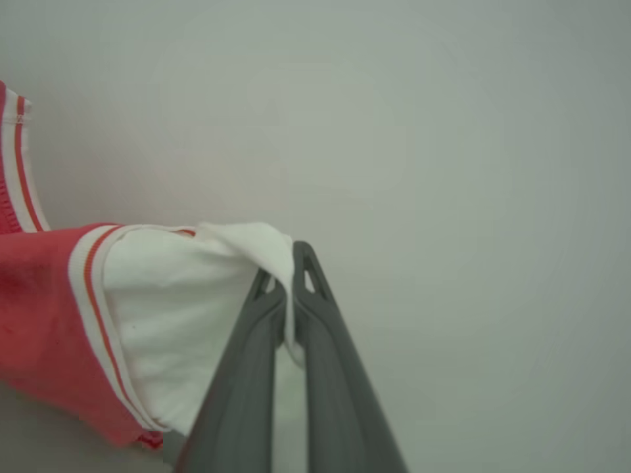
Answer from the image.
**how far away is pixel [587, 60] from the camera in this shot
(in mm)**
225 millimetres

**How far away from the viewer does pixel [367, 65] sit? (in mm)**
237 millimetres

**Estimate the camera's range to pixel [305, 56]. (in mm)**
239 millimetres

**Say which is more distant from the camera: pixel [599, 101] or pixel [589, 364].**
Pixel [589, 364]

